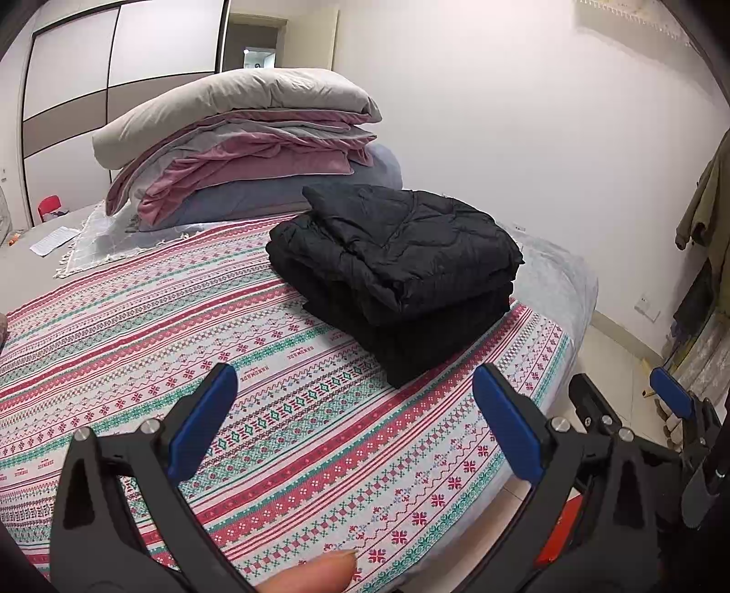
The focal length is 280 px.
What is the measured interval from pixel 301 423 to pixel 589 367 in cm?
148.4

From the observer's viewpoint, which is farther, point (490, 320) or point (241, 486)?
point (490, 320)

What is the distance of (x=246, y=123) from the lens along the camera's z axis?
598 mm

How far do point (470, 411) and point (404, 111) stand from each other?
6.451ft

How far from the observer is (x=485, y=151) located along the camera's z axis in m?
1.417

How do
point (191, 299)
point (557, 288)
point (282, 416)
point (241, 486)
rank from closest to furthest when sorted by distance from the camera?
point (241, 486), point (282, 416), point (191, 299), point (557, 288)

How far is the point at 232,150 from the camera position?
0.603 m

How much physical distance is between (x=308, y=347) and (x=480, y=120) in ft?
5.525

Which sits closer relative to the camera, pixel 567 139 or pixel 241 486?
pixel 241 486

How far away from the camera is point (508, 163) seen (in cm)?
134.3

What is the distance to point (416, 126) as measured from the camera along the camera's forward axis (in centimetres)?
166.4

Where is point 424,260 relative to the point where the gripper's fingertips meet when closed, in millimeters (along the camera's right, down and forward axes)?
(78, -67, 172)

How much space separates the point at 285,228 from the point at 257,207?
409 mm

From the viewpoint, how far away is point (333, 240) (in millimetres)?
360

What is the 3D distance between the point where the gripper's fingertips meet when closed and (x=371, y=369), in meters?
0.244

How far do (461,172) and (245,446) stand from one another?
180.8cm

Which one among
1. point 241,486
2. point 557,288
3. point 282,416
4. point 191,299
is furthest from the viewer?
point 557,288

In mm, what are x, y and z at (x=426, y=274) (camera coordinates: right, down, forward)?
(77, -16, 290)

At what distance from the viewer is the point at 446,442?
27.8 centimetres

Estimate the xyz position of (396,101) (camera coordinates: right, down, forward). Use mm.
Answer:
(306, -1345, 1672)

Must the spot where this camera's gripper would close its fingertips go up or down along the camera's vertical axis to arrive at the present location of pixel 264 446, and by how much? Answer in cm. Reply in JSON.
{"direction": "down", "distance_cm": 13.0}

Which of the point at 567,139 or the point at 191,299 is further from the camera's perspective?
the point at 567,139

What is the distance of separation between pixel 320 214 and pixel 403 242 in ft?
0.414

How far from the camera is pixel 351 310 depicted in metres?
0.367

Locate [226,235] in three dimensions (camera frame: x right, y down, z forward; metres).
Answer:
(-0.320, -0.136, 0.643)

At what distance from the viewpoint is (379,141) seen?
75.25 inches

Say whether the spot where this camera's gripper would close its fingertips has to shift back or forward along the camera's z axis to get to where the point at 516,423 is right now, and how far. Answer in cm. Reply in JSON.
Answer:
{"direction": "back", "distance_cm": 5.1}
